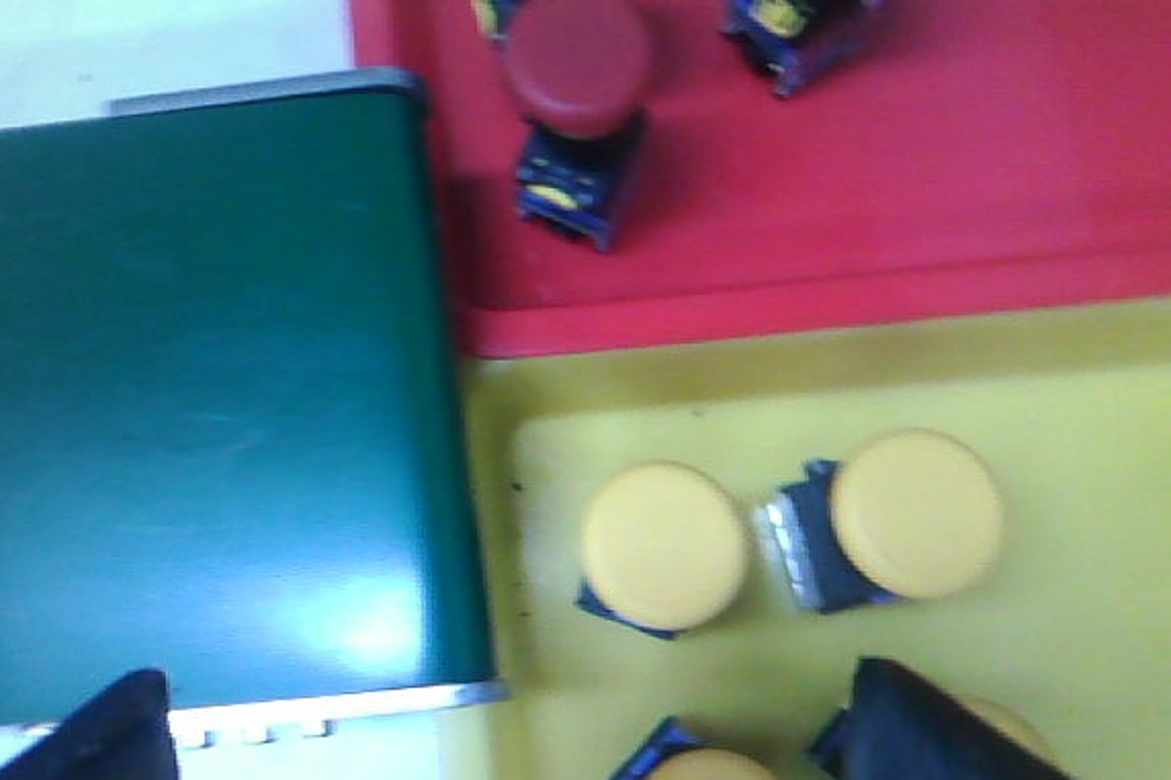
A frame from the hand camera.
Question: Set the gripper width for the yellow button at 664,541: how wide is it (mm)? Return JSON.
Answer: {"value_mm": 38}

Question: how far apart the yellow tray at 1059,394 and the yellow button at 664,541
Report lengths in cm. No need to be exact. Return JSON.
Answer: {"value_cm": 16}

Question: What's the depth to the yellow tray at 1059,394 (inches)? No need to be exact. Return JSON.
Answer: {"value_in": 12}

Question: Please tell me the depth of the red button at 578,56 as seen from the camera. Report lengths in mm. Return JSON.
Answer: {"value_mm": 250}

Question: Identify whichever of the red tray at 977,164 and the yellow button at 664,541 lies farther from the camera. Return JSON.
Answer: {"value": "red tray"}

